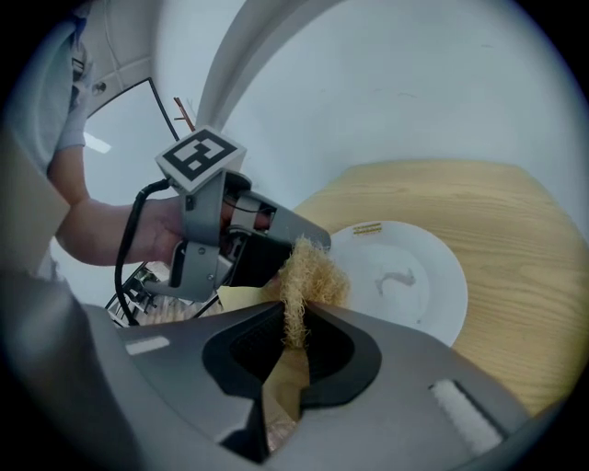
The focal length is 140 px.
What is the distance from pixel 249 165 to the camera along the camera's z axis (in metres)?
0.99

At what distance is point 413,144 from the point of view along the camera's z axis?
307 millimetres

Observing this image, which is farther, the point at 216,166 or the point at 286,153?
the point at 286,153

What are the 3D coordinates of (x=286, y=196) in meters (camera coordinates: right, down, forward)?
(-0.068, -0.265, 0.959)

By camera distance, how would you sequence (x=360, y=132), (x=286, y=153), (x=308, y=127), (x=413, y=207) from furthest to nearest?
(x=286, y=153) → (x=308, y=127) → (x=360, y=132) → (x=413, y=207)

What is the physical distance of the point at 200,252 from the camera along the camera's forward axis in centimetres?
9.6

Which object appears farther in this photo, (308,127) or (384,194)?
(308,127)

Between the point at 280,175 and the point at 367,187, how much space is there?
0.67 m

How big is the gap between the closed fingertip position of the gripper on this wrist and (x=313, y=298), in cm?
2.1

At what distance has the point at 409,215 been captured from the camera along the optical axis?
0.551ft

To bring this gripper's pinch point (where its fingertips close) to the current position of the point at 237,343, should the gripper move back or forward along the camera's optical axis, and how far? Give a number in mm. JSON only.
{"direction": "back", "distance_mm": 54}

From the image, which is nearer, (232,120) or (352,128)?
(352,128)

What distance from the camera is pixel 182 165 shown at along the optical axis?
0.281 ft

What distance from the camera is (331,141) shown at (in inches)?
19.32

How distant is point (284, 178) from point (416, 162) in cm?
69.6

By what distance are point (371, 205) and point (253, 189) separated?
117.6cm

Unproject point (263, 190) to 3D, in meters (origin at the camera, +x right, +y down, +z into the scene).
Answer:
(-0.273, -0.361, 1.119)

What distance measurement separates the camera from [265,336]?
0.07 metres

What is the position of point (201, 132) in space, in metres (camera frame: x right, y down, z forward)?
(-0.092, -0.099, 0.101)

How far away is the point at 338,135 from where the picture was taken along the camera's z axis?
18.03 inches

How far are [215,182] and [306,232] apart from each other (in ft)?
0.28

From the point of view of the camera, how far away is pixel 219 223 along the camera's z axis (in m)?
0.09

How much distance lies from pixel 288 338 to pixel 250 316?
0.134ft

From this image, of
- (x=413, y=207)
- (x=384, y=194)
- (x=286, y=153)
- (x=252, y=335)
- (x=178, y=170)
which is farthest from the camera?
(x=286, y=153)

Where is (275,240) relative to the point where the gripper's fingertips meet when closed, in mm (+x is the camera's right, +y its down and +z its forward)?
(-10, -47, 10)

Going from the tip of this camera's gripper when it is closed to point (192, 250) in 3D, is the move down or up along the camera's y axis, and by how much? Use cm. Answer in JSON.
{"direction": "up", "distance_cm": 4.0}

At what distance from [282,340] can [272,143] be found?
0.86 m
